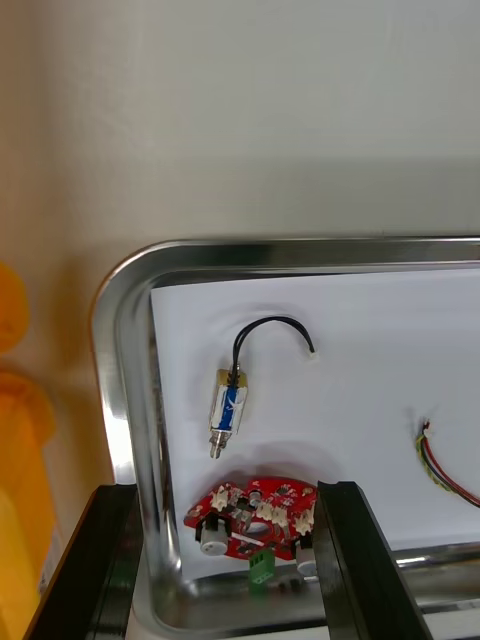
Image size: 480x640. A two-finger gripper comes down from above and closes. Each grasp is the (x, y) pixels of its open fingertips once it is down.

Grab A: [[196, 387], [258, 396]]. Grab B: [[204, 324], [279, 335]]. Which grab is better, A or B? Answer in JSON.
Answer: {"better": "A", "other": "slips"}

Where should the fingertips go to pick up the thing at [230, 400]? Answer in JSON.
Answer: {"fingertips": [[190, 394], [260, 402]]}

